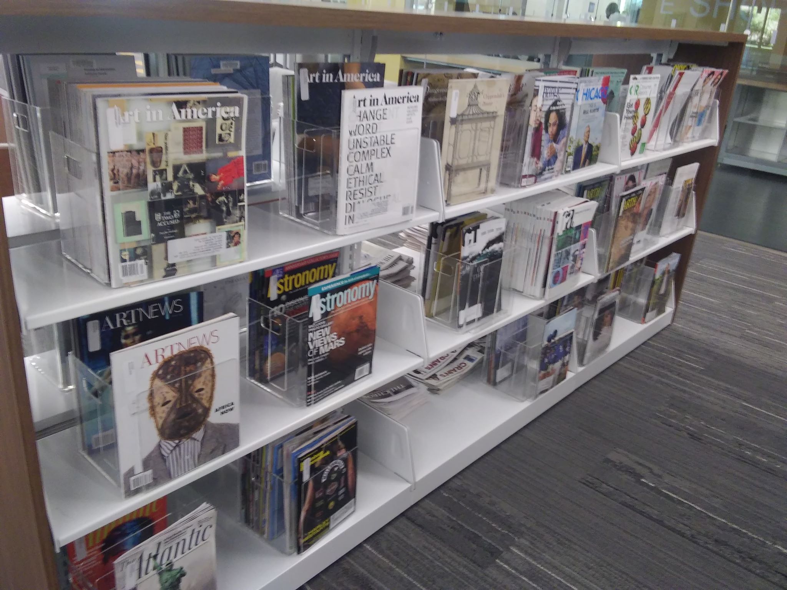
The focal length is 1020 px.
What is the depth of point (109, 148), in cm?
161.7
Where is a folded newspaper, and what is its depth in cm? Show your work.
Location: (397, 397)
Edge pixels: (364, 401), (425, 393)
Size in pixels = sqrt((425 - 364)^2 + (401 - 393)^2) = 62 px
Actual size ≈ 16.7 cm
Depth = focal length * actual size / size in pixels = 1020 * 16.7 / 62 = 274.7 cm
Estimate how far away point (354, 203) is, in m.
2.035
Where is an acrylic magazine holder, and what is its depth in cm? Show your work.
Location: (136, 421)
Edge pixels: (81, 448), (238, 374)
Size in pixels = sqrt((238 - 81)^2 + (448 - 374)^2) = 174 px
Actual size ≈ 30.7 cm
Depth = focal length * actual size / size in pixels = 1020 * 30.7 / 174 = 180.0 cm
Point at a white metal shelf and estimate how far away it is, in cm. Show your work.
Location: (87, 293)
Edge pixels: (17, 297), (436, 218)
Size in pixels = sqrt((436 - 17)^2 + (297 - 218)^2) = 426 px
Actual size ≈ 73.8 cm
Depth = focal length * actual size / size in pixels = 1020 * 73.8 / 426 = 176.7 cm
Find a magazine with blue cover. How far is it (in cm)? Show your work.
Location: (118, 338)
Edge pixels: (83, 447), (187, 291)
Size in pixels = sqrt((187 - 83)^2 + (447 - 291)^2) = 187 px
Actual size ≈ 34.3 cm
Depth = focal length * actual size / size in pixels = 1020 * 34.3 / 187 = 187.1 cm
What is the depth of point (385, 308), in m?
2.426
